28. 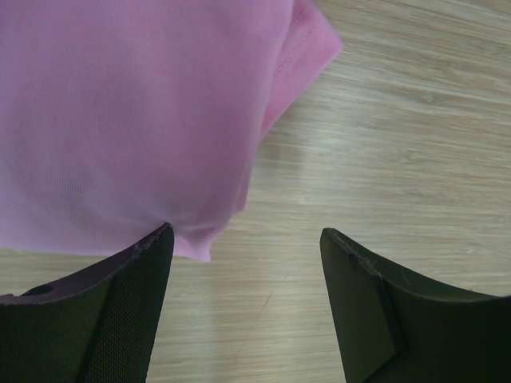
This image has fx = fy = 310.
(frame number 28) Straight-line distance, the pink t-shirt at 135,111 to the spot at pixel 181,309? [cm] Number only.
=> 15.0
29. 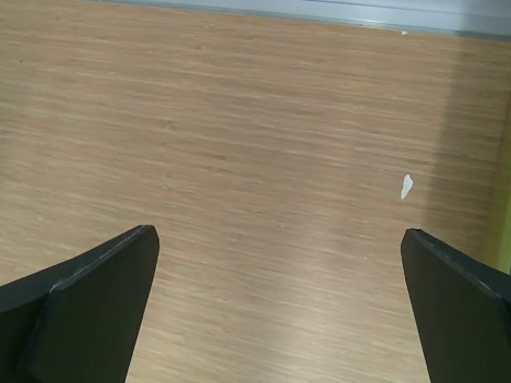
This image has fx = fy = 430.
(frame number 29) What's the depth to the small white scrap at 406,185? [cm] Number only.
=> 48.0
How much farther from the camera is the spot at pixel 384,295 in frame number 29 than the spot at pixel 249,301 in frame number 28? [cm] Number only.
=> 23.8
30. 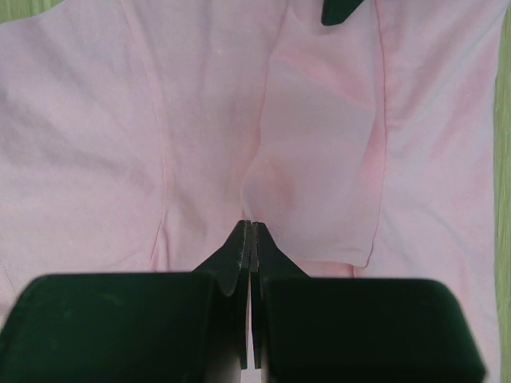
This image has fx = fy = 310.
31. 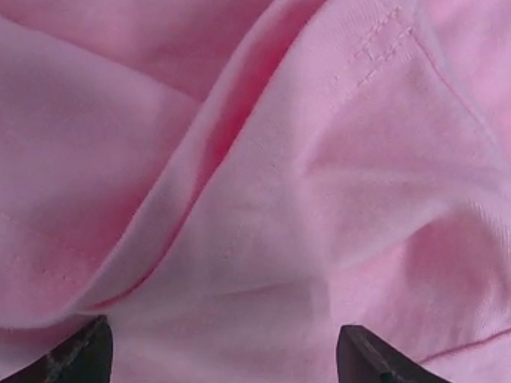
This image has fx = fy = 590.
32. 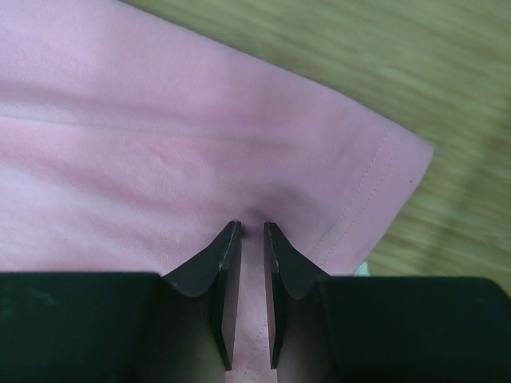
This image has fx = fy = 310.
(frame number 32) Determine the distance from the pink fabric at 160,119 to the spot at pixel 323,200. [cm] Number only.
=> 8.7
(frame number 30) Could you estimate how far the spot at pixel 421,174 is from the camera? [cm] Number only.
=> 25.3
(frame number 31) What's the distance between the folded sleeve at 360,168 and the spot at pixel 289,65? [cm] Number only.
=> 3.5
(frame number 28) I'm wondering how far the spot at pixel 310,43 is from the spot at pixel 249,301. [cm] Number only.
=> 17.8
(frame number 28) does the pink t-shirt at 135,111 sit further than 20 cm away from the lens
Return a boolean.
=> False
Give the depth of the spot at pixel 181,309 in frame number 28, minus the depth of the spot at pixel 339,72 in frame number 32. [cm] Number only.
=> 8.4
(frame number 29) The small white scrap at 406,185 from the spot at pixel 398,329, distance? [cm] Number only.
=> 15.9
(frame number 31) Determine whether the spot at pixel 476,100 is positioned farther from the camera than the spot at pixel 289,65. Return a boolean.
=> True
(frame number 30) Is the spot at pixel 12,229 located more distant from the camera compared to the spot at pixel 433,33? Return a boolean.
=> False
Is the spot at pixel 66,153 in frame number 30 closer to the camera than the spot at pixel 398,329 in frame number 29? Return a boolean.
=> True
